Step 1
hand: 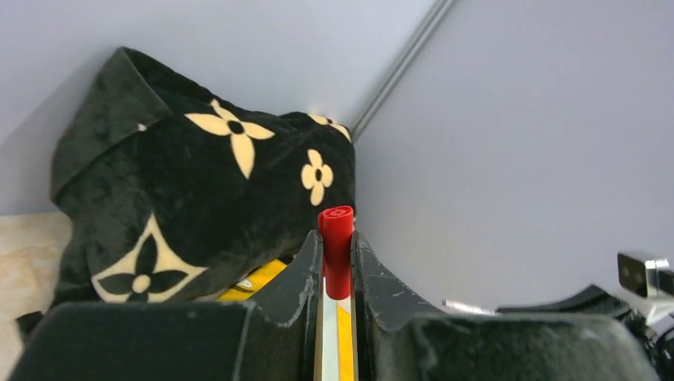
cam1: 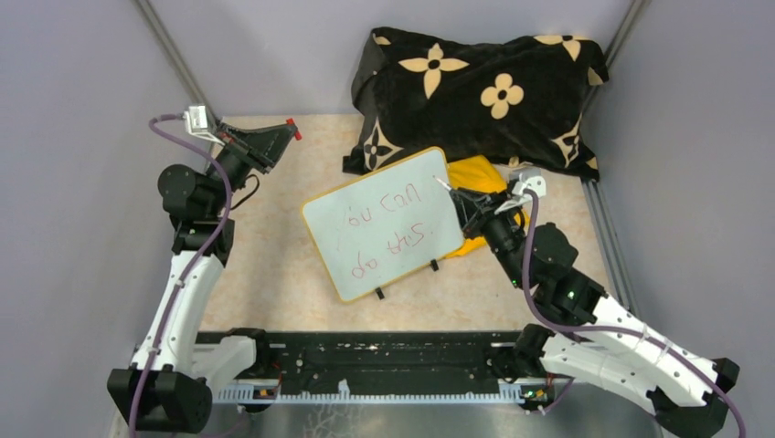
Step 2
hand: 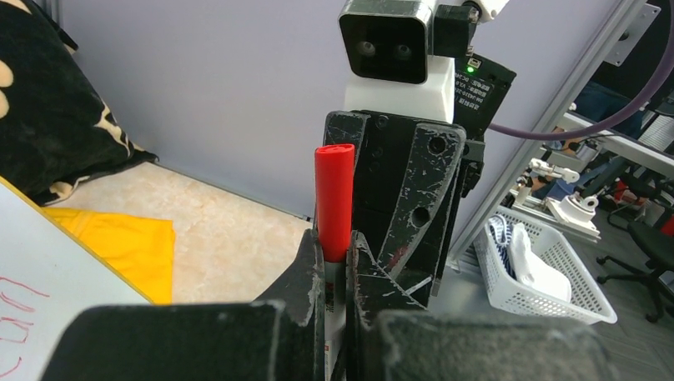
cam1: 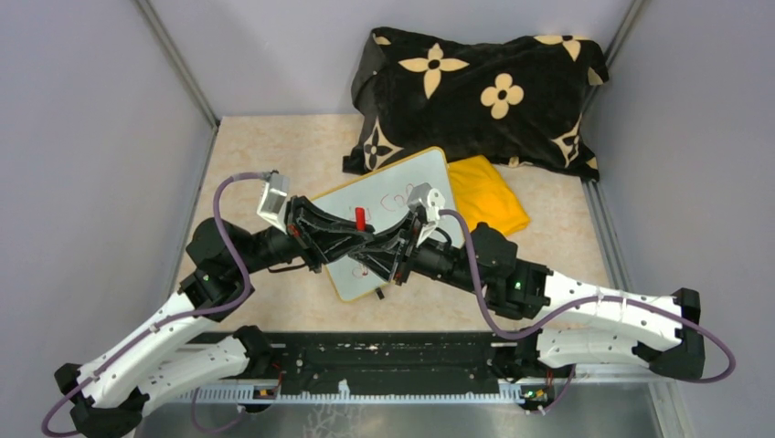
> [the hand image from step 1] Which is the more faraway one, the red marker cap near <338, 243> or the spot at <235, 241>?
The spot at <235, 241>
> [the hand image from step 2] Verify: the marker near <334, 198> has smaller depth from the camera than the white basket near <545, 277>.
Yes
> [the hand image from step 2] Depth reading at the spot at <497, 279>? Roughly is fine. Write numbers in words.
Seventy-seven centimetres
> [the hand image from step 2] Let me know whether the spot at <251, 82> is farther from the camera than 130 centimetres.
No
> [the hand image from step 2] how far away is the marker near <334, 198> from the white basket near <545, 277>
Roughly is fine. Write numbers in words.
Eighty-nine centimetres
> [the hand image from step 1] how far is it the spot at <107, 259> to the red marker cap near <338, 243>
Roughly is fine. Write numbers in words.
Forty-four centimetres
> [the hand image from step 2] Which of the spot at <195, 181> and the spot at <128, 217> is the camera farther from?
The spot at <195, 181>
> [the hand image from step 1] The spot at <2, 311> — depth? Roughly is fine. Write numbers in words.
Forty-three centimetres
